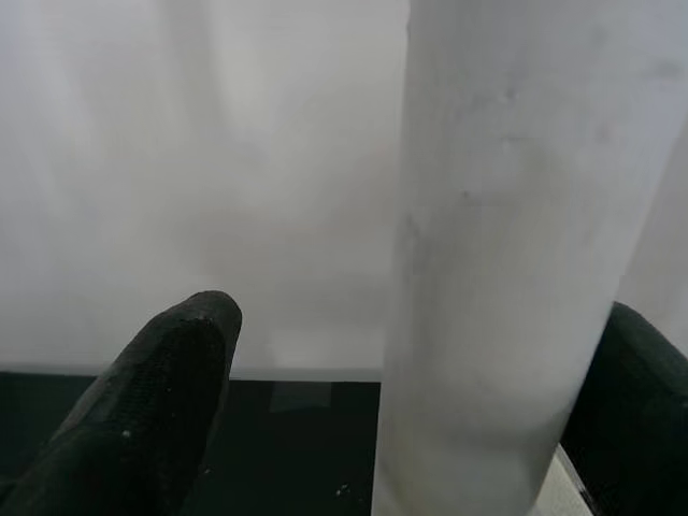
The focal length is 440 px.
### Has the leg @ (505, 258) got more than 3.6 cm of space between it and the camera?
yes

### Has the spot at pixel (599, 377) got more than 9 cm of space between it and the camera?
no

### Has the spot at pixel (591, 368) got more than 10 cm of space between it and the camera?
no

### Has the spot at pixel (206, 391) got more than 4 cm of space between it and the camera?
yes

### Has the spot at pixel (453, 455) got more than 4 cm of space between it and the camera?
yes

### Has the spot at pixel (227, 306) got more than 4 cm of space between it and the camera?
yes

### How much is the distance from the spot at pixel (599, 377) to the leg @ (505, 258)? Roughly is fine.
3 cm

### Is the spot at pixel (110, 395) at less than 10 cm from the camera?
yes

